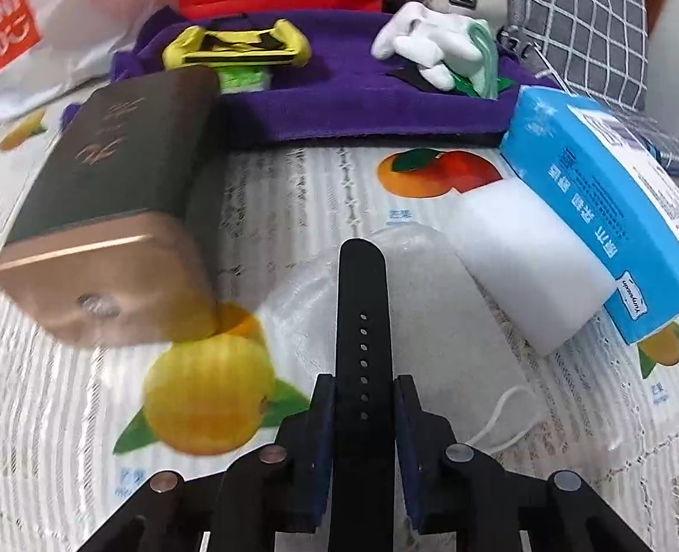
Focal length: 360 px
Query: In the actual world, the purple cloth at <346, 107> is how far from the spot at pixel <159, 337>? Measure in centimeters. Just the number. It may not be in the frame, in which case answer "not visible".
Result: 15.1
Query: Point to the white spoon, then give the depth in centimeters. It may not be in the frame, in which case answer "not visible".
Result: not visible
Query: For the log: distance between the black watch strap at <362, 334> and the spot at pixel <528, 198>? Measure in centimeters. Just the number. It may not be in the frame, in which case answer "not visible".
Result: 10.2
Query: Can you see the white foam block? True or false?
Result: true
